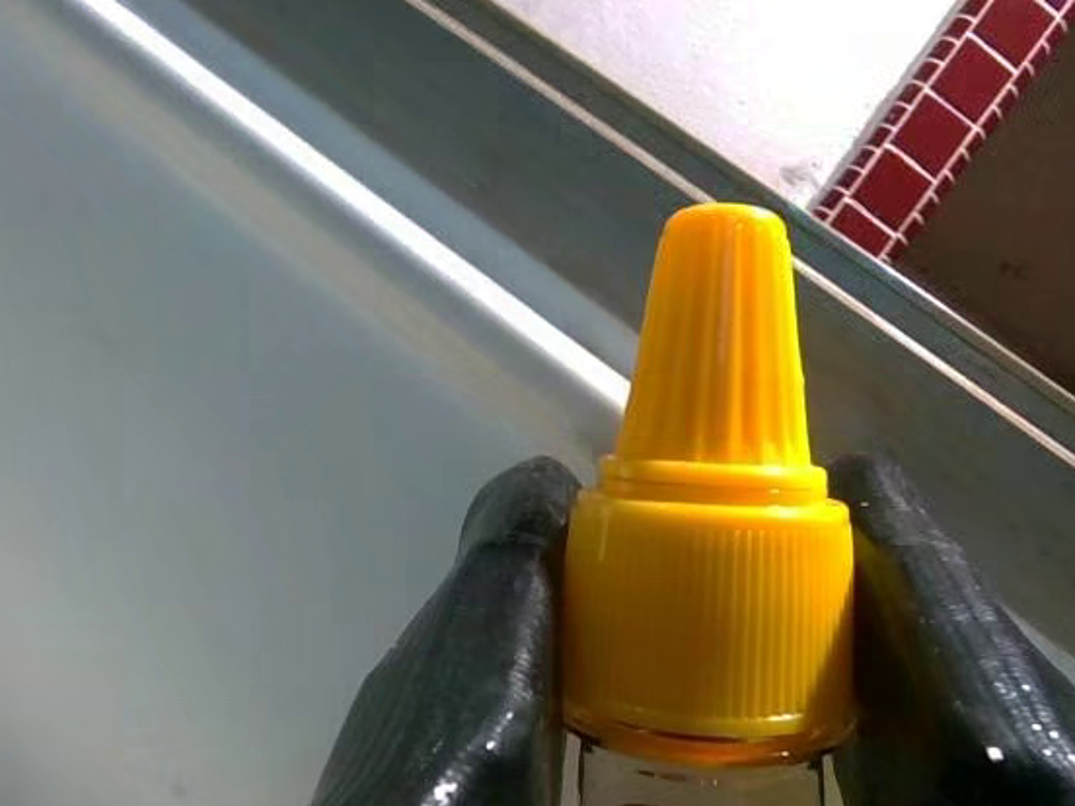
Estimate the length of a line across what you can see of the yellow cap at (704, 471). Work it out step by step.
Real size ≈ 5.3 cm
Edge pixels: (702, 207), (708, 760)
Size in pixels = √((708 - 702)² + (760 - 207)²) = 553 px
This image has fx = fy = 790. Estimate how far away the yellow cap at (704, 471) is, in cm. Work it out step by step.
Depth = focal length · real size / size in pixels = 790 · 5.3 / 553 = 7.6 cm
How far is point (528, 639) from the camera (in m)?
0.07
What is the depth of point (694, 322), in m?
0.07
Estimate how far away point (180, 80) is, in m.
0.14
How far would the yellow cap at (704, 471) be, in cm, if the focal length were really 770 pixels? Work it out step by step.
Depth = focal length · real size / size in pixels = 770 · 5.3 / 553 = 7.4 cm
